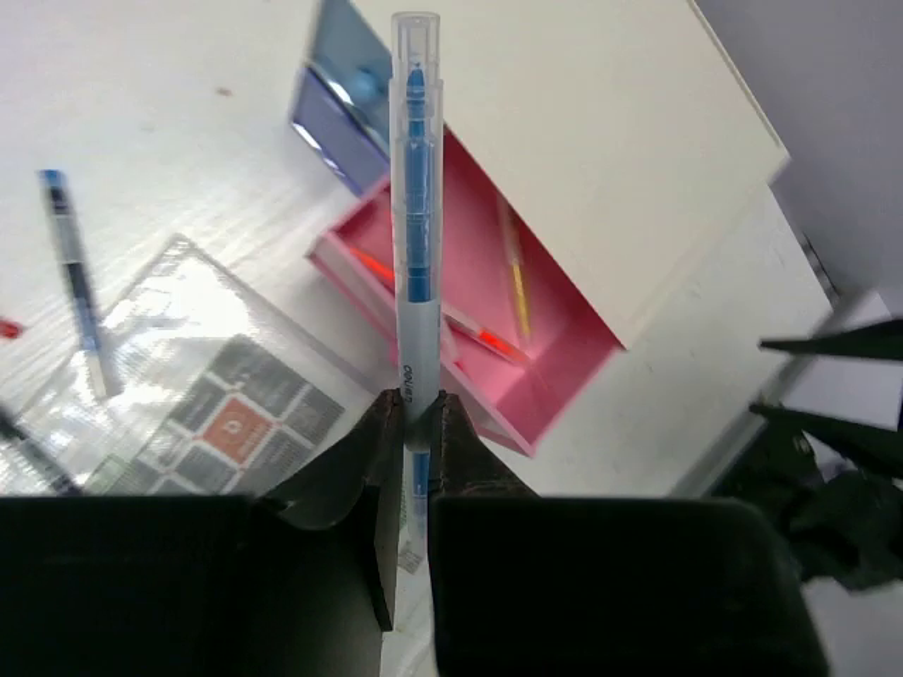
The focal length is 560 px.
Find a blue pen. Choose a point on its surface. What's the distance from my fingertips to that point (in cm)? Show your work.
Where the fingertips would meet: at (421, 406), depth: about 14.9 cm
Blue pen: at (64, 226), depth: about 33.3 cm
Ahead = object depth - fingertip depth = 33.3 - 14.9 = 18.4 cm
Right of the fingertips: about -22.4 cm
Down from the fingertips: about -8.8 cm
Distance = sqrt(ahead^2 + right^2 + down^2) = sqrt(18.4^2 + (-22.4)^2 + (-8.8)^2) = 30.3 cm
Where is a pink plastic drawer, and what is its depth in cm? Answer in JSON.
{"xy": [512, 401], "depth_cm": 33.5}
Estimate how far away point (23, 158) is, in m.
0.331
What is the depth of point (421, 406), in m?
0.137
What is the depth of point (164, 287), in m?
0.357
